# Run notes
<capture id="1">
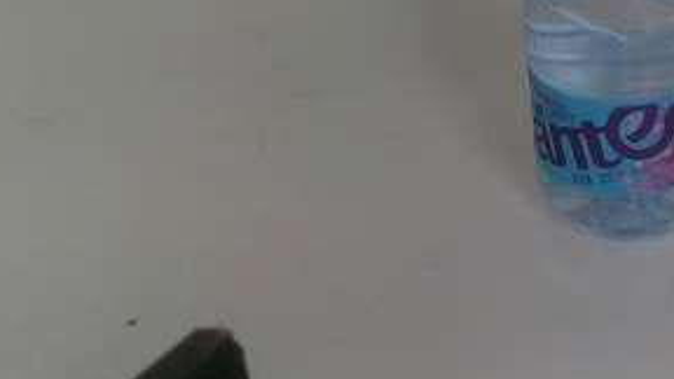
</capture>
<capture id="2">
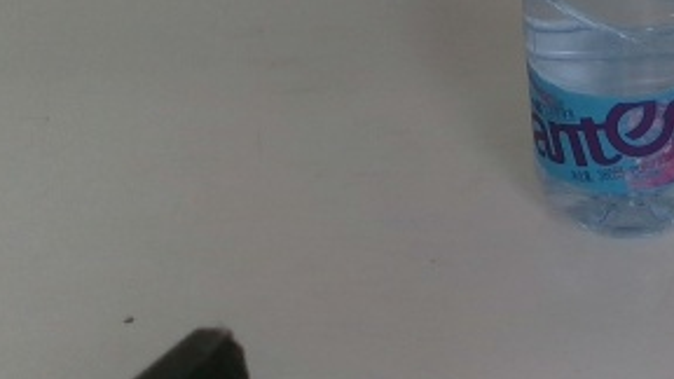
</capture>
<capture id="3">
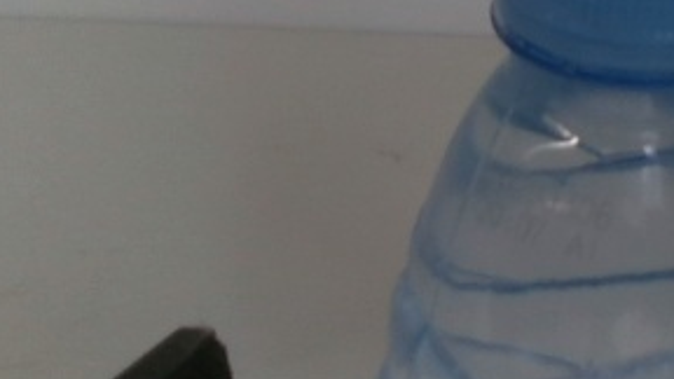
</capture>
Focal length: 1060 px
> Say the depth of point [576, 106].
0.394 m or so.
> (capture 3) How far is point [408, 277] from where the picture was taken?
Its depth is about 0.320 m.
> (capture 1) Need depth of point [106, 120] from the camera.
I'd say 0.487 m.
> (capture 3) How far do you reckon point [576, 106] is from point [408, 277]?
Roughly 0.116 m.
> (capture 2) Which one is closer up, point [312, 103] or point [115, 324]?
It's point [115, 324].
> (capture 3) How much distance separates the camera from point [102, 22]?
Somewhere near 0.469 m.
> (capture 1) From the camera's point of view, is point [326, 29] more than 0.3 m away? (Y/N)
Y.
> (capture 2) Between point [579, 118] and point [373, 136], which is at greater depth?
That would be point [373, 136].
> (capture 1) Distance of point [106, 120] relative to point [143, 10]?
My estimate is 0.108 m.
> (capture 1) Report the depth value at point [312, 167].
Around 0.431 m.
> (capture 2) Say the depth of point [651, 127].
0.329 m, roughly.
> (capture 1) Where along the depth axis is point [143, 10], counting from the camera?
Around 0.575 m.
